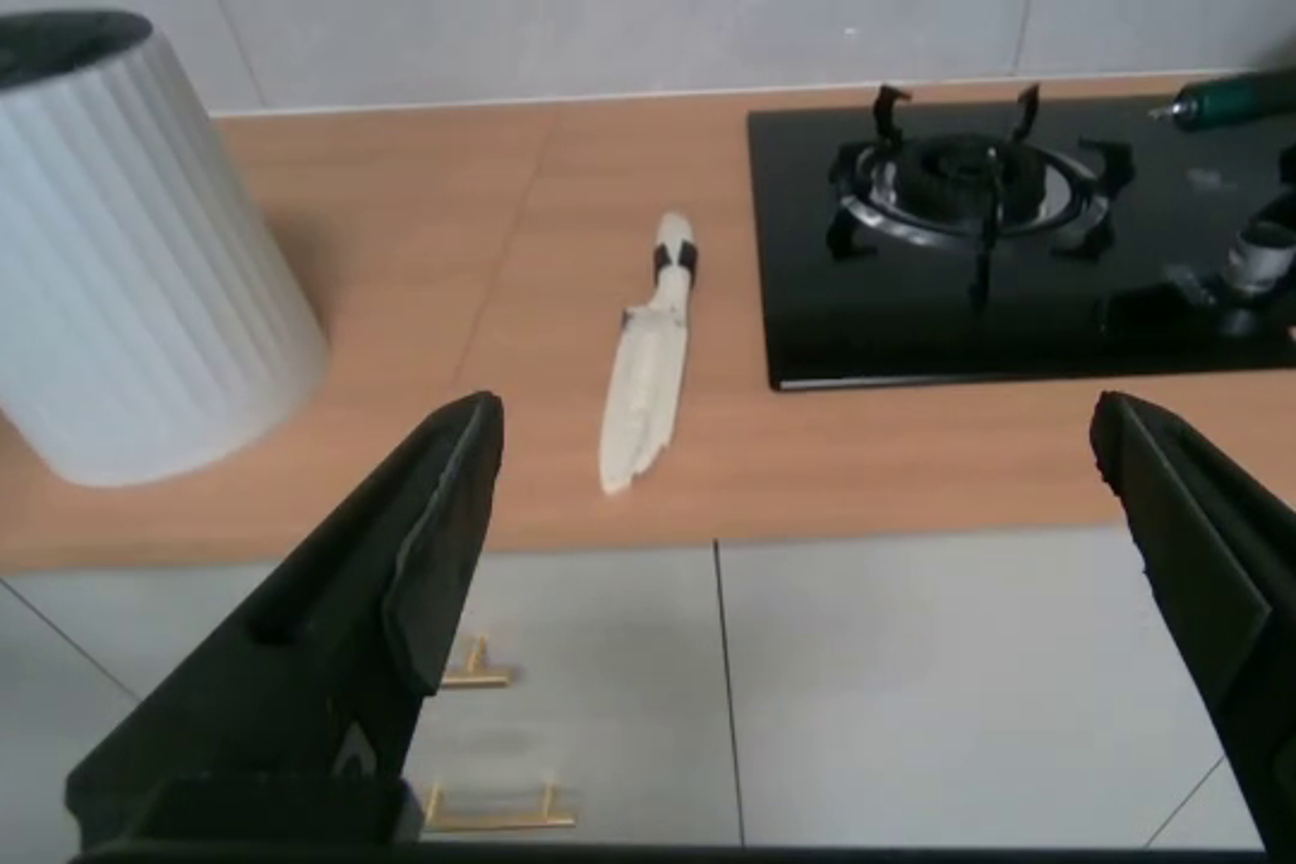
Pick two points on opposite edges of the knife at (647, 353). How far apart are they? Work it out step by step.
Actual span ≈ 3.9 cm
Opposite edges: (618, 348), (684, 361)
Span in the image = √((684 − 618)² + (361 − 348)²) = 67 px
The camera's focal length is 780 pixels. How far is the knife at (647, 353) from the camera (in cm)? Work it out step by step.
Depth = focal length × actual span / span in the image = 780 × 3.9 / 67 = 45.4 cm
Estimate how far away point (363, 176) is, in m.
0.656
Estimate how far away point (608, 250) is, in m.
0.548
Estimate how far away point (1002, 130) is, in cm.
62.4
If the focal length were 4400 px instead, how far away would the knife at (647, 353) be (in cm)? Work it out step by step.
Depth = focal length × actual span / span in the image = 4400 × 3.9 / 67 = 256.1 cm
